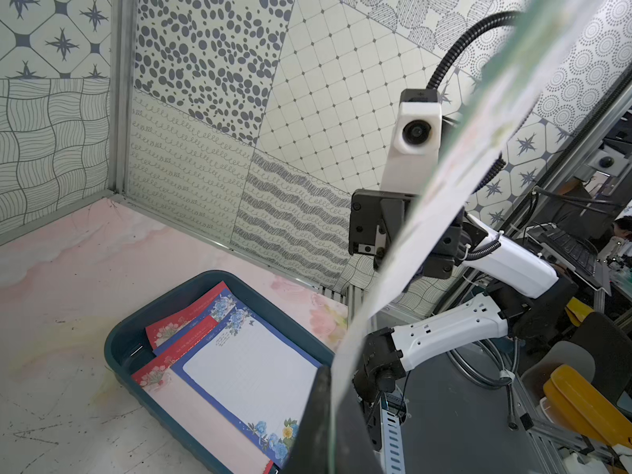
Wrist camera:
1. What distance is the dark teal plastic tray at x=123, y=348 from the camera at, in inches? Round it.
17 inches.
2. quick q: pixel x=43, y=68 under 50 inches from the cam?
Yes.
3. Which is the more distant of pixel x=422, y=61 and pixel x=469, y=381?
Pixel x=469, y=381.
4. How far does the camera sit from pixel x=94, y=320, in inches? Round it.
19 inches.
